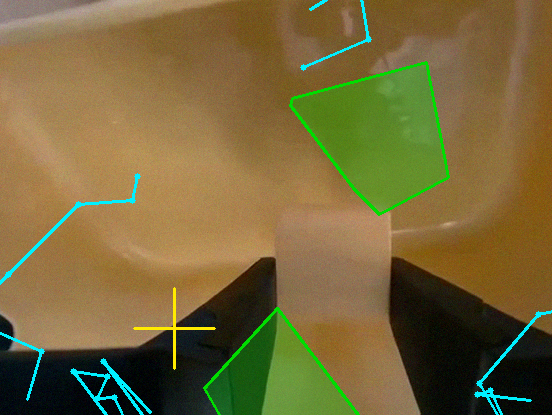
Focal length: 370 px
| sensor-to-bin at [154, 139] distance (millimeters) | 149 |
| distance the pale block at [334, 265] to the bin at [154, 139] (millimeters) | 91 |
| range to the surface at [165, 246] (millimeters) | 187 |
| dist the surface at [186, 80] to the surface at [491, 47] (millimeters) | 100 |
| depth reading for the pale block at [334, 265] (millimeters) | 97 |
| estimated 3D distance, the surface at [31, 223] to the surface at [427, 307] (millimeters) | 148 |
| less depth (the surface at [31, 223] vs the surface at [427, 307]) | surface at [427, 307] |
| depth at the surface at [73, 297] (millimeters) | 161 |
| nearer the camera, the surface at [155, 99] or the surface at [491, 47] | surface at [491, 47] |
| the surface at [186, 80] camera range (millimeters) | 131 |
